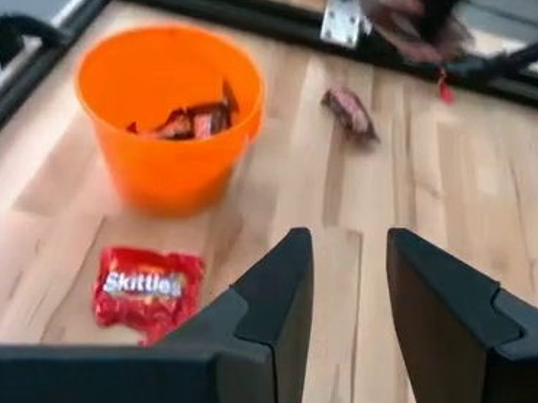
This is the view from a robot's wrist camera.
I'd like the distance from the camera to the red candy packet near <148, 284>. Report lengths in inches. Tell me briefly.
Maybe 14.3 inches.

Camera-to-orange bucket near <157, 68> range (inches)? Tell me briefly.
Somewhere near 17.2 inches.

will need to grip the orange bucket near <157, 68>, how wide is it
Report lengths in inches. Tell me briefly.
Looks like 5.5 inches.

